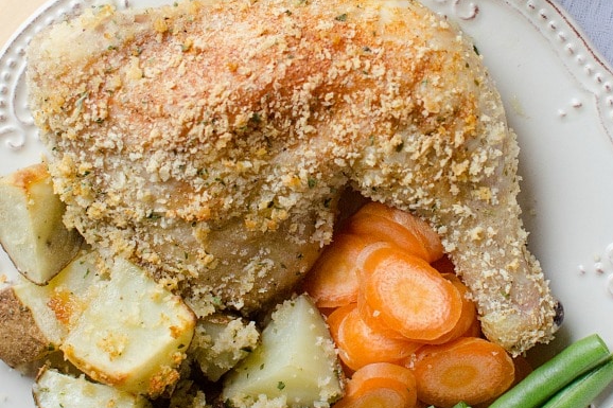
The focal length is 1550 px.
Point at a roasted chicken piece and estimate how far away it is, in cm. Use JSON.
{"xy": [281, 139], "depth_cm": 50.5}
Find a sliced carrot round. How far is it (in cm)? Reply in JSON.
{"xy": [462, 373], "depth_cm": 52.7}
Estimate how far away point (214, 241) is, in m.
0.51
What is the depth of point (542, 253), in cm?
54.0
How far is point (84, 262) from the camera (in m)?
0.53
